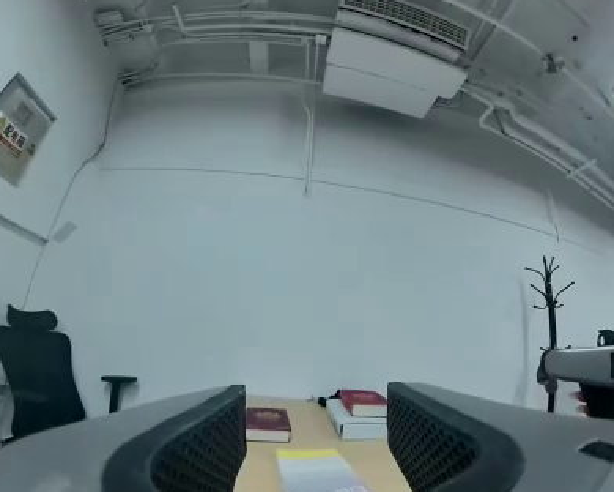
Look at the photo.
Estimate the true distance between the spot at [326, 194] and the spot at [476, 160]. Answer in m. -> approx. 1.56 m
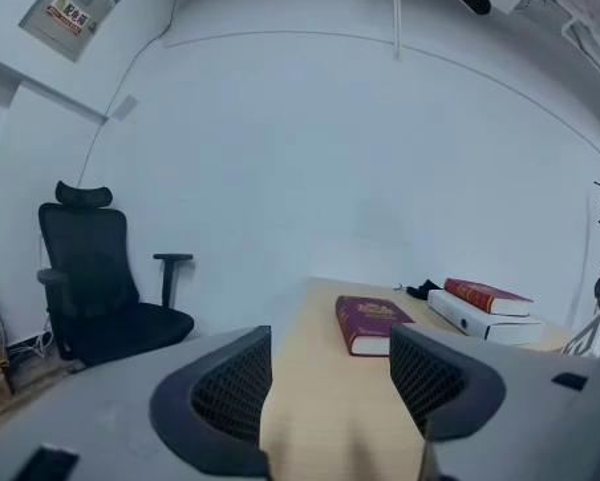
Estimate the true distance between the spot at [446, 343] and the spot at [408, 348]. Answer in m. -> approx. 0.02 m
